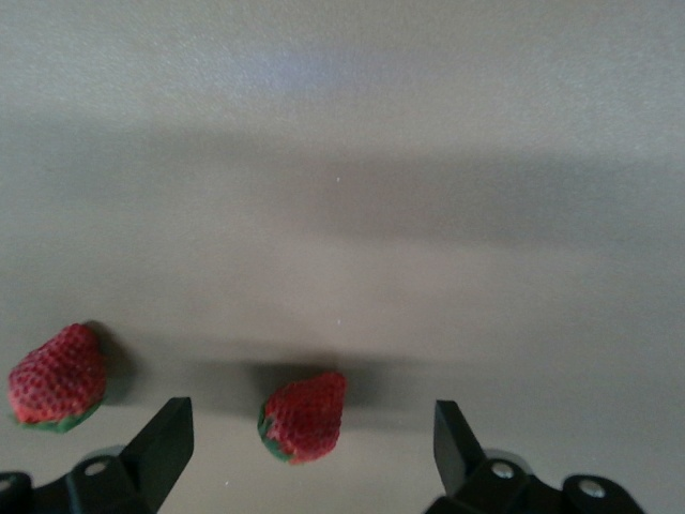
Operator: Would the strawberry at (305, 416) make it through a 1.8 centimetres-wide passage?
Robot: No
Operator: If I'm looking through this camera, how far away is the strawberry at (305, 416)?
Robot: 15.3 centimetres, roughly.
